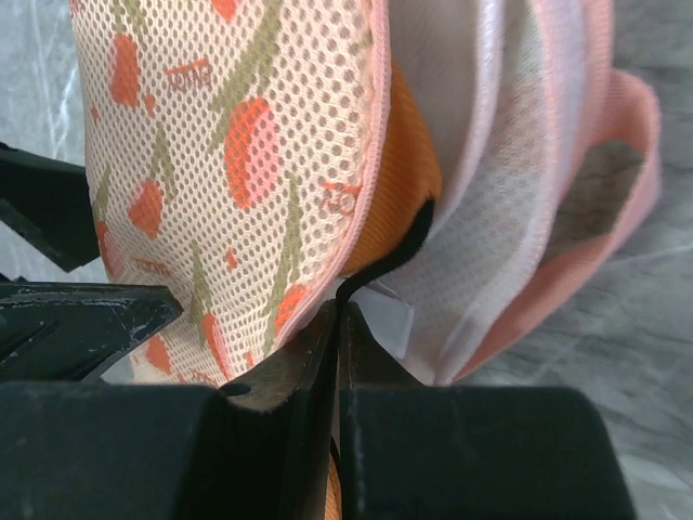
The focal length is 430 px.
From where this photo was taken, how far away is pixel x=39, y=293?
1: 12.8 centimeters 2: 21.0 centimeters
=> 1
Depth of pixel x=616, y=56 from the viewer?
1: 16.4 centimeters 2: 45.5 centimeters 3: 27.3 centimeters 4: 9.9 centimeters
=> 4
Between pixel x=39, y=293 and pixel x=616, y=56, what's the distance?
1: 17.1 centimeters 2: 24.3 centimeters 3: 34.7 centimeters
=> 1
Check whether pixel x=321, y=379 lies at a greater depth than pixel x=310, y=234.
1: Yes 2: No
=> 2
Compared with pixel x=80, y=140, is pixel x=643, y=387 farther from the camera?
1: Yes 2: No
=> 2
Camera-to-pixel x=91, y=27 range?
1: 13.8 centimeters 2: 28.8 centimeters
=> 1
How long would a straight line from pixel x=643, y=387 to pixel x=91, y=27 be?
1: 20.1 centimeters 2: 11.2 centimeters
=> 1
